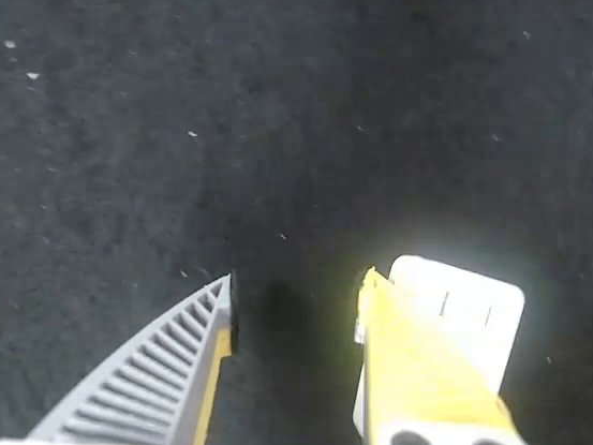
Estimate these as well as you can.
The z-distance from the camera to the white socket at pixel (462, 303) is 124 millimetres.
In this image, the depth of the spot at (254, 406) is roughly 132 millimetres.
The real-world distance between the spot at (169, 64) and the white socket at pixel (462, 303) is approximately 101 millimetres.
The depth of the spot at (169, 64) is 134 millimetres.
The spot at (69, 192) is at a depth of 131 millimetres.
